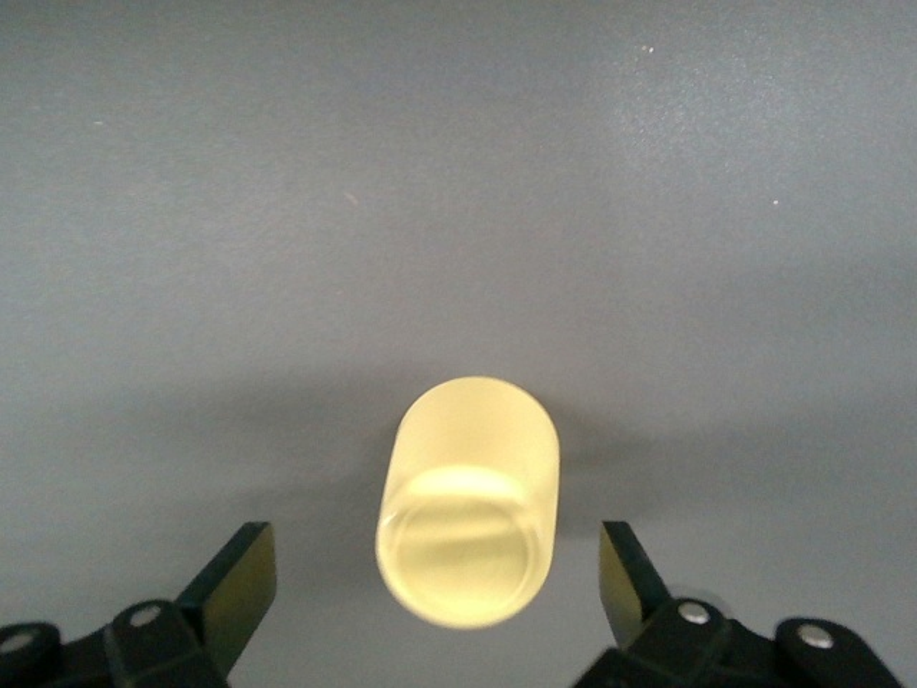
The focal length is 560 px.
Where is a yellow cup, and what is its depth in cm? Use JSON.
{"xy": [466, 502], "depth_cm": 17.4}
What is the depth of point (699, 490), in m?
0.258
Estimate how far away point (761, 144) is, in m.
0.228
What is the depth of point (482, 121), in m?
0.231
